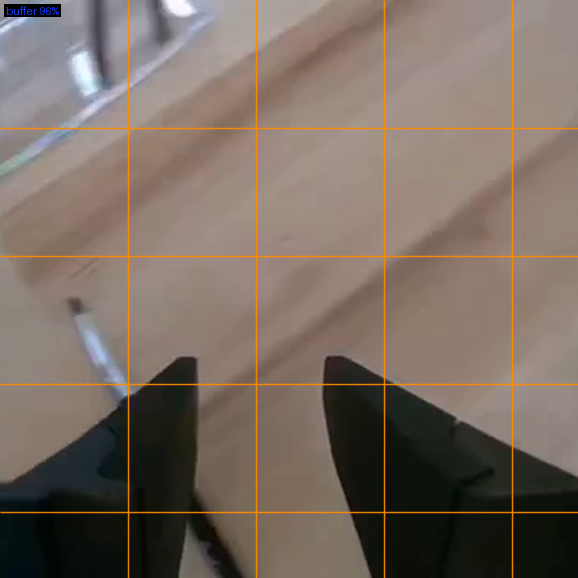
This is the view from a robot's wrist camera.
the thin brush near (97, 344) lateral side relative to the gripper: Left
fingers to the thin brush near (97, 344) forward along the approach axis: 49 mm
